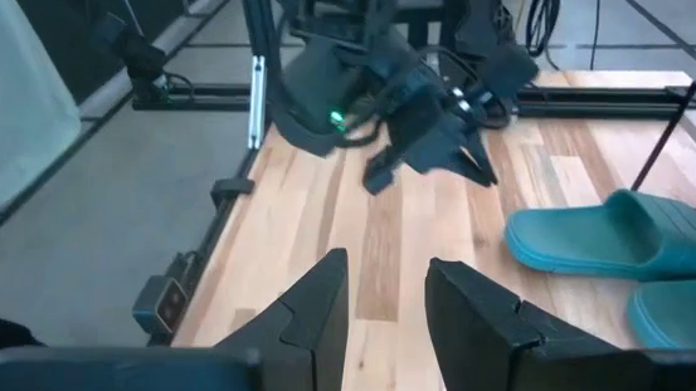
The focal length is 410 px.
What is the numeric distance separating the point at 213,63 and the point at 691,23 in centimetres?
350.5

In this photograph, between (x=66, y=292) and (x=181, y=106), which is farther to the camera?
(x=66, y=292)

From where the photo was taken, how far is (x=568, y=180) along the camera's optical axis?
1.891 ft

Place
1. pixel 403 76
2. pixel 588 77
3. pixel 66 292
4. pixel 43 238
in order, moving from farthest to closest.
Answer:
pixel 43 238 → pixel 66 292 → pixel 588 77 → pixel 403 76

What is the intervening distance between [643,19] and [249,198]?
12.127 ft

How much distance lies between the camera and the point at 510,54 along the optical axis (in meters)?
0.328

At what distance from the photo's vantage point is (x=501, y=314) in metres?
0.069

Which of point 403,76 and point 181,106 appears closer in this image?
point 403,76

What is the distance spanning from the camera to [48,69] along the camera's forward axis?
2.169m

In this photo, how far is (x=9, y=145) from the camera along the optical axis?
1984 millimetres

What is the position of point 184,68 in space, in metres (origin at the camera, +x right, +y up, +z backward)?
(-1.172, 0.912, -2.910)

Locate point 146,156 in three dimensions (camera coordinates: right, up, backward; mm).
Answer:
(-1080, 210, -2181)

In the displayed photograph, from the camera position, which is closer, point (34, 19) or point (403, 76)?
point (403, 76)

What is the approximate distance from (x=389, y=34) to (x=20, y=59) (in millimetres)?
2427

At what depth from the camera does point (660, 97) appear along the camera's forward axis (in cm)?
69.2

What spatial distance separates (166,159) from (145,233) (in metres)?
0.539

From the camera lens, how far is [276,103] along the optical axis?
1.069ft

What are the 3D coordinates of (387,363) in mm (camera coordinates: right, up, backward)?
(38, -164, -397)

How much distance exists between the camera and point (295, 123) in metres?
0.325

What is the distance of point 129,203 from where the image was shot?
191.0cm

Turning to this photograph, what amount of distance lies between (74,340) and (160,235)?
1.632ft

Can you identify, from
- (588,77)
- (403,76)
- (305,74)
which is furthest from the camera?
(588,77)

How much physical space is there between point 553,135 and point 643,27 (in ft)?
10.412
